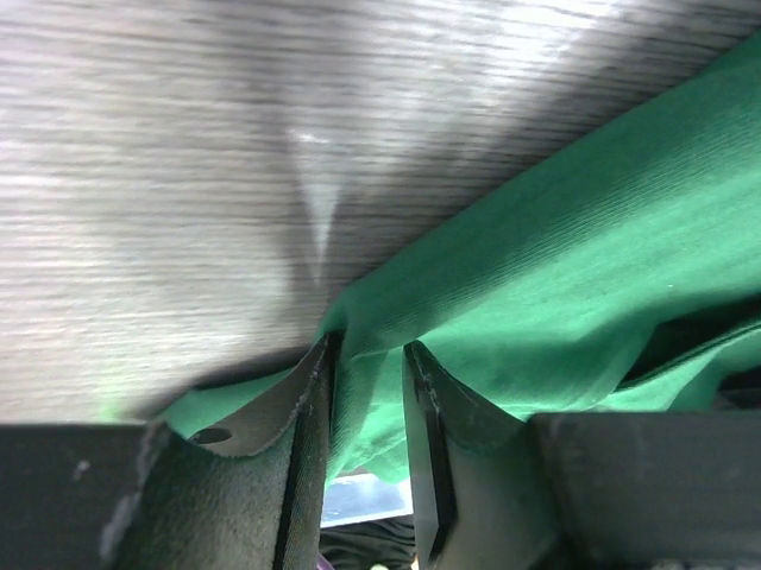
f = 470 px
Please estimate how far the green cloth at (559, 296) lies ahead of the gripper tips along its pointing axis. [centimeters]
About 1.7cm, forward only.
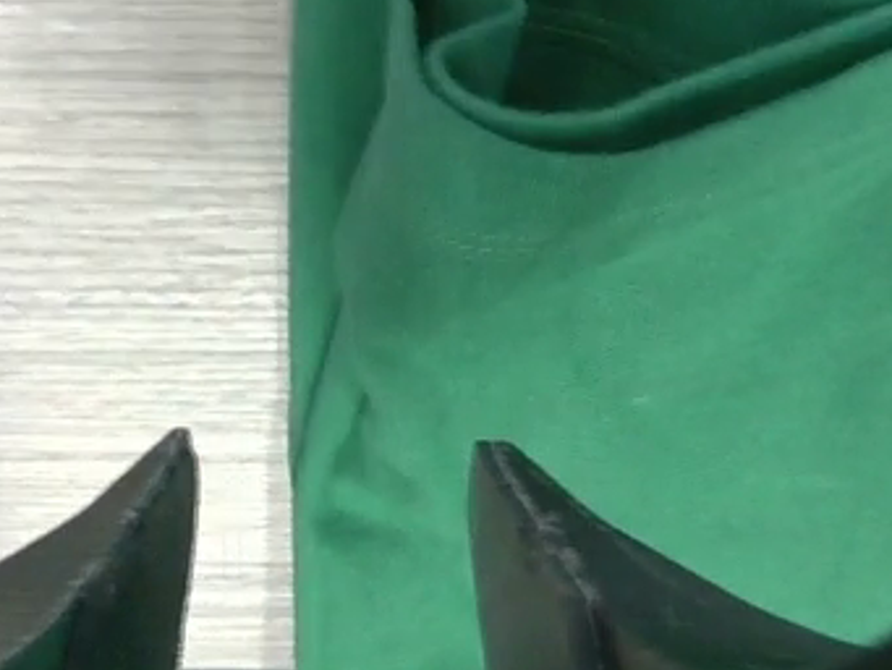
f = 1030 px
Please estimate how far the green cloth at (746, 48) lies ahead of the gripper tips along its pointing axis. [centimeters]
About 5.9cm, forward only.
